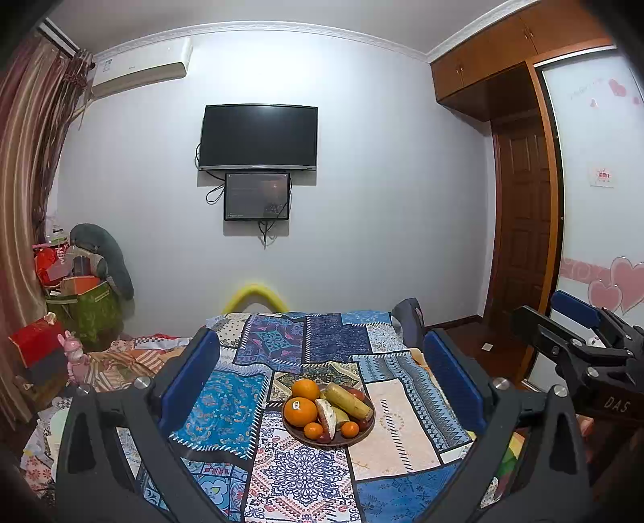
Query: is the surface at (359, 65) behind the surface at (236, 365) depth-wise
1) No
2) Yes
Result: 2
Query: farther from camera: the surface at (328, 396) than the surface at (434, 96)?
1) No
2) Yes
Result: 1
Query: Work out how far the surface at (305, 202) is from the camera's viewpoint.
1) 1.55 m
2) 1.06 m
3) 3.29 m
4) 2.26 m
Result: 1
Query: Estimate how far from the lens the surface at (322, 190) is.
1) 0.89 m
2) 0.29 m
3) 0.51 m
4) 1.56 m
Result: 4
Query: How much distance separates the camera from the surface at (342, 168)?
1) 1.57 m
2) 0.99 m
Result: 1
